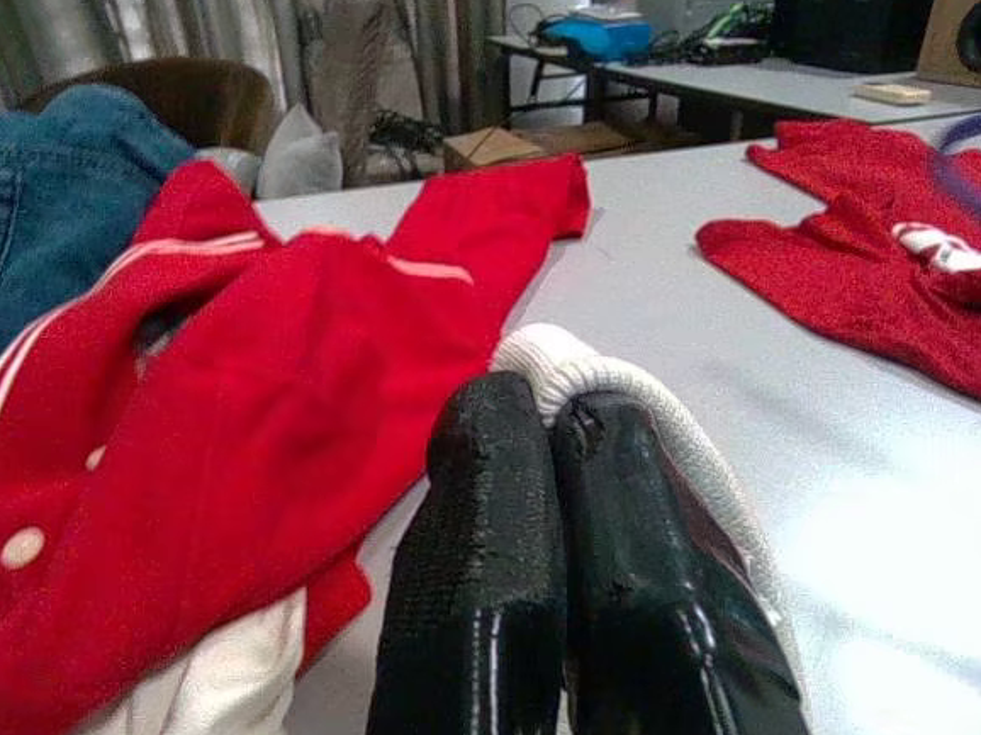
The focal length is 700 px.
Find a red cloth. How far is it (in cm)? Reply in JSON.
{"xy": [260, 440], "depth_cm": 23.7}
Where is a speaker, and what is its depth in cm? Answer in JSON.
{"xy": [978, 38], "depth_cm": 102.8}
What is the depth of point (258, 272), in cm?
30.5
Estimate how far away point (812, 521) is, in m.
0.279
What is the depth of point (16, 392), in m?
0.244
